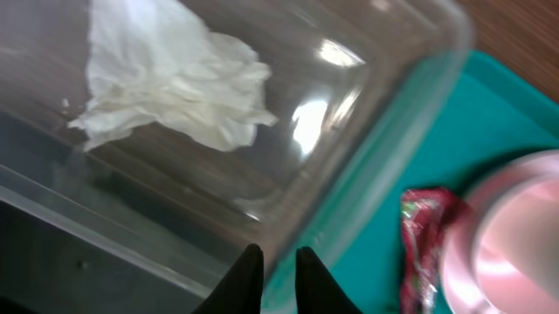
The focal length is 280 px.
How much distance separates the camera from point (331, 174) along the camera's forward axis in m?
0.239

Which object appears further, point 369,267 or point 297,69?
point 369,267

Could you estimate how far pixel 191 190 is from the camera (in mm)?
238

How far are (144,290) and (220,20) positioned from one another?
239mm

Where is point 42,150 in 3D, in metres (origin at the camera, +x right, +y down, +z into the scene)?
(-0.190, -0.006, 0.224)

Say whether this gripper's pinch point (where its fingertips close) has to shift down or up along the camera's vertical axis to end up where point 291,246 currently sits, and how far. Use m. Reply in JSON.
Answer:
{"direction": "down", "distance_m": 0.045}

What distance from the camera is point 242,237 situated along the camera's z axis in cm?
24.7

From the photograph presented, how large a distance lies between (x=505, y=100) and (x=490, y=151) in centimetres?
4.4

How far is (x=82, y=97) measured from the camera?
0.718 feet

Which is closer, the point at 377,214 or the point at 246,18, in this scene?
the point at 246,18

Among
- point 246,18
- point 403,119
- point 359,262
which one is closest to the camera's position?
point 246,18

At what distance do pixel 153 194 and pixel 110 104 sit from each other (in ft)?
0.272

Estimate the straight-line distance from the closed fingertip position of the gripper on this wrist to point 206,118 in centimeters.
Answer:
12.9

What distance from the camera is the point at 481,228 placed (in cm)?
20.3

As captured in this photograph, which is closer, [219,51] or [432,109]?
[219,51]

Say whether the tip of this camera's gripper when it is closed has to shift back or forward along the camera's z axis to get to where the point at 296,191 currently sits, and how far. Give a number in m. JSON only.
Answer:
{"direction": "forward", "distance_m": 0.144}

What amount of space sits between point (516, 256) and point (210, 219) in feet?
0.790

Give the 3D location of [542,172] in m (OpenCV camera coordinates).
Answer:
(0.201, 0.011, 0.216)

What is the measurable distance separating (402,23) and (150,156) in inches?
8.99

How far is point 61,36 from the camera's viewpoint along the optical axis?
0.210m

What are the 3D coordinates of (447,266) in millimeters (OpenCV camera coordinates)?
(145, 94, 244)

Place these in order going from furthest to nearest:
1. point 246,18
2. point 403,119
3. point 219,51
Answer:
point 403,119, point 246,18, point 219,51

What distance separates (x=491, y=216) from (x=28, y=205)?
285 mm

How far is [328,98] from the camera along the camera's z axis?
0.752 ft

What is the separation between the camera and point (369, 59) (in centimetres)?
22.4

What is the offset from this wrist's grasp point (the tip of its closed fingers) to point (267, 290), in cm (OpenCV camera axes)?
(-1.1, 8.6, 16.1)

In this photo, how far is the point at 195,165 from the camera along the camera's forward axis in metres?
0.234
